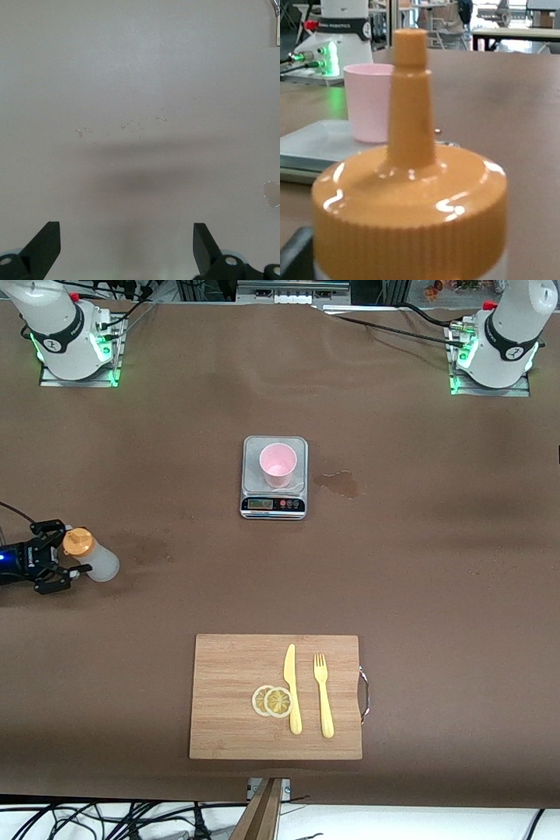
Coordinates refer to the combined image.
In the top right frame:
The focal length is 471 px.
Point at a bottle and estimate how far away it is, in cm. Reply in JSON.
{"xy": [411, 266], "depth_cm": 11.6}
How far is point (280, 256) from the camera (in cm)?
13.0
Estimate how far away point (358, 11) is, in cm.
109.4
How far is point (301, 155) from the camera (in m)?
0.501
